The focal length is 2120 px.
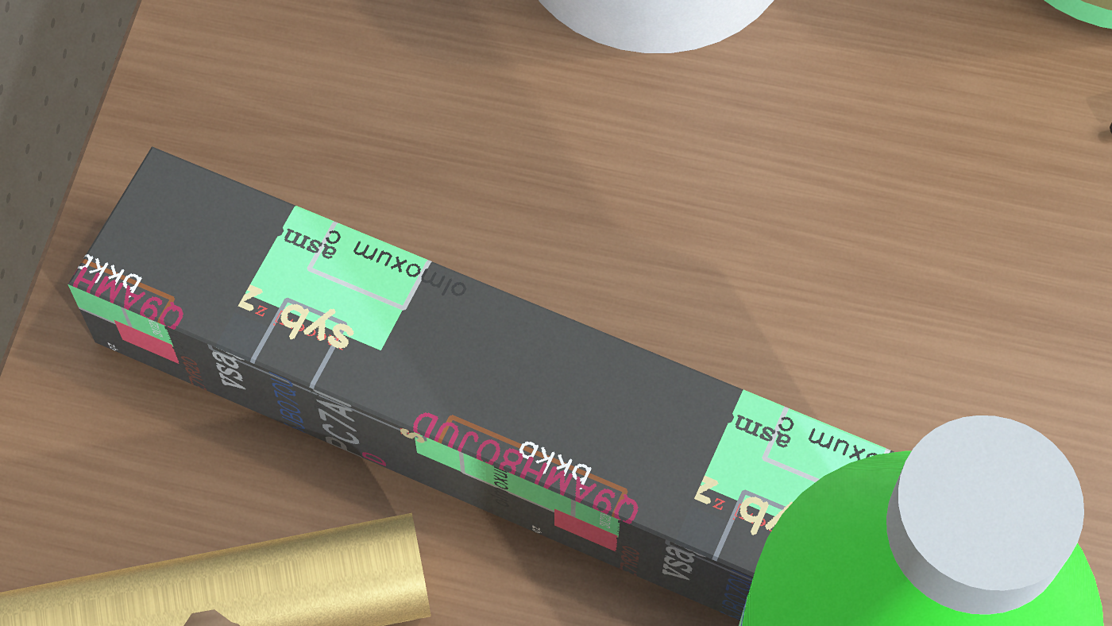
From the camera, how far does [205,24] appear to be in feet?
2.046

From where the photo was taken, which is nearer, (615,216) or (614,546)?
(614,546)

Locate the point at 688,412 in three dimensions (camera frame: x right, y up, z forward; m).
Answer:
(0.033, -0.025, 0.531)

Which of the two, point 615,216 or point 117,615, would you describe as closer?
point 117,615

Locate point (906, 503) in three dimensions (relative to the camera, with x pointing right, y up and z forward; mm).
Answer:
(57, -31, 342)

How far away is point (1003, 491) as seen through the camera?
343 millimetres

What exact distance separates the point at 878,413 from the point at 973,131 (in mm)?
94

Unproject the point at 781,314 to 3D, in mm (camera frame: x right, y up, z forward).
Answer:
(62, 0, 585)

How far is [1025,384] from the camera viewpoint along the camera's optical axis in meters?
0.576

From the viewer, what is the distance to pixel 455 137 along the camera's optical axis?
60.8cm

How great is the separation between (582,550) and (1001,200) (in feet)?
0.522

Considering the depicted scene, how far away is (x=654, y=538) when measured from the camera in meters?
0.520

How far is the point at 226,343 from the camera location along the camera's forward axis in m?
0.538

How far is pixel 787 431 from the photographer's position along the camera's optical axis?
529 mm

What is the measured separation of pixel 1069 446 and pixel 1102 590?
41mm

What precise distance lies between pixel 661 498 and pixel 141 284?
14.5 cm

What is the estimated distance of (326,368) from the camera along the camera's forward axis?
536 millimetres

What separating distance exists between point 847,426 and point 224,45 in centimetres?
21.3

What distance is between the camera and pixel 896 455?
40.7 cm
